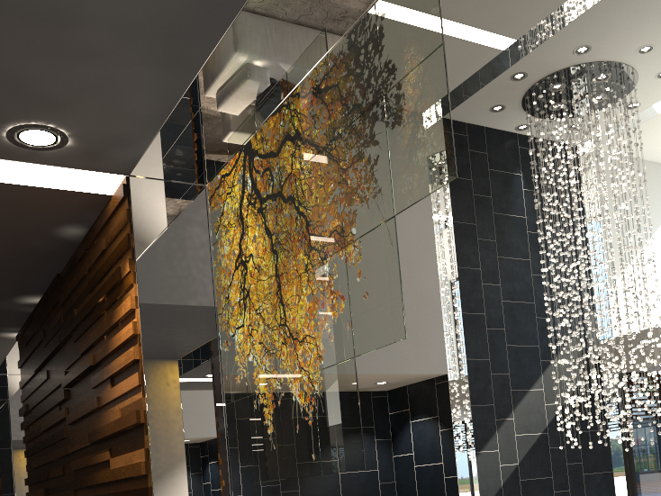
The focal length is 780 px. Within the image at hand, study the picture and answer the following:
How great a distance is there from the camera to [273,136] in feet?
16.0

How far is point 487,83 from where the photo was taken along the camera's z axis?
9.39 m

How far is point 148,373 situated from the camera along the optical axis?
284 centimetres

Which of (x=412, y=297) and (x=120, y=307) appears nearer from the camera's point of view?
(x=120, y=307)

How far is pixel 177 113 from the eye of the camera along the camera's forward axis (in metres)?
2.65

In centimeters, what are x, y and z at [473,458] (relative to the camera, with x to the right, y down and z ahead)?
(168, 242, 882)

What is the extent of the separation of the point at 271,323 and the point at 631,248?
528 centimetres

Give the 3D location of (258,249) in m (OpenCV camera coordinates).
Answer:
(-0.45, 0.02, 4.98)

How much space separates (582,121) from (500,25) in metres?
2.01

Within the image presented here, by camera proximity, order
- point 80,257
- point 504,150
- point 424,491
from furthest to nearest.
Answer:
point 504,150
point 424,491
point 80,257

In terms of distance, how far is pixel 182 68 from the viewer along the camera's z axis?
2412 millimetres

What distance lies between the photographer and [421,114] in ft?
11.8

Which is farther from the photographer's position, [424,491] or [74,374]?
[424,491]

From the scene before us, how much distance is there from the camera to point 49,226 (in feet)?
11.4

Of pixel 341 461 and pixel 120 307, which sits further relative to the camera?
pixel 341 461

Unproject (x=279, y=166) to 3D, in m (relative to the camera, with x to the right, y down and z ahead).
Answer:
(-0.29, -0.45, 4.78)

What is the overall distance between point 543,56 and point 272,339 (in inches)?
219

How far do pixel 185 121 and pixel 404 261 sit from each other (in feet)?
21.7

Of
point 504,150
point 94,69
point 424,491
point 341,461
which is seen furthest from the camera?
point 504,150

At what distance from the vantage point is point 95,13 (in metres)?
2.14

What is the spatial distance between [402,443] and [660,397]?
3.86m

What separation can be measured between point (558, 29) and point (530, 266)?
113 inches

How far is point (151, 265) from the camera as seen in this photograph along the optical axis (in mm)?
2988
